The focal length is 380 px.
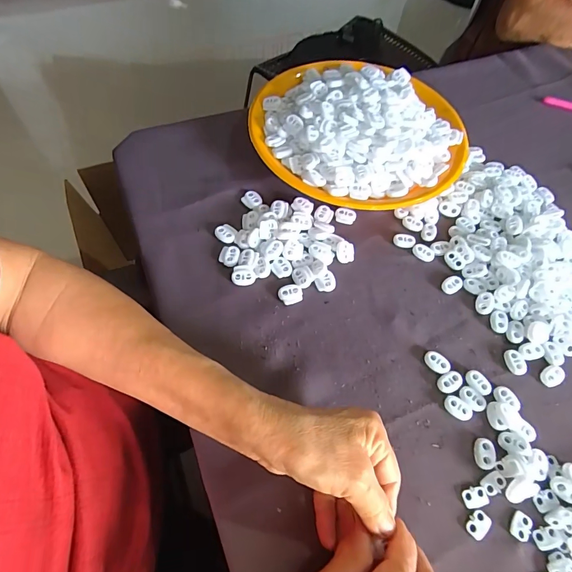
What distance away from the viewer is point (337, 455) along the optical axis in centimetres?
21.9

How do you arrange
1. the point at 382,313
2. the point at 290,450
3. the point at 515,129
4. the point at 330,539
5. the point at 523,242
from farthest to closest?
the point at 515,129 > the point at 523,242 > the point at 382,313 > the point at 330,539 > the point at 290,450

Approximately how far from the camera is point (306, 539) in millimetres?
262

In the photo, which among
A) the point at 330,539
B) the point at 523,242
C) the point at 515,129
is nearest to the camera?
the point at 330,539

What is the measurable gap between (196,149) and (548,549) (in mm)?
495

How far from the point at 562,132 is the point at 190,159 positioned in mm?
495

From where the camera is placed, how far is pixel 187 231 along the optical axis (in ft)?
1.258

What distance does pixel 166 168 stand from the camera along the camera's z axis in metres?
0.433

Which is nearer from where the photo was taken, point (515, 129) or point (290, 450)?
point (290, 450)

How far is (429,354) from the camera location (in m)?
0.331

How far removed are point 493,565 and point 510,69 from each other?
24.96 inches

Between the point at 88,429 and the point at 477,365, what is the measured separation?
32.7cm

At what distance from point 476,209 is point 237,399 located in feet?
1.115

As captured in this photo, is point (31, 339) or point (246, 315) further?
point (246, 315)

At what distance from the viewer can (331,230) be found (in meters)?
0.390

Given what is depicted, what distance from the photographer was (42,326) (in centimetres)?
25.6

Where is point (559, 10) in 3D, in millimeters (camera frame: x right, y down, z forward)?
(441, -444, 606)

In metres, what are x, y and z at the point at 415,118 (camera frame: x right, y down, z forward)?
(0.143, -0.185, 0.417)

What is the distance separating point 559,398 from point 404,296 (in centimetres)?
15.3

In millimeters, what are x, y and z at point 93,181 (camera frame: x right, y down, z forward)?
(-378, -206, 738)

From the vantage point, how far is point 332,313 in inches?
13.76

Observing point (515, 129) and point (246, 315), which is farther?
point (515, 129)

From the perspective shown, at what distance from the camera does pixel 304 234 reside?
0.383 m
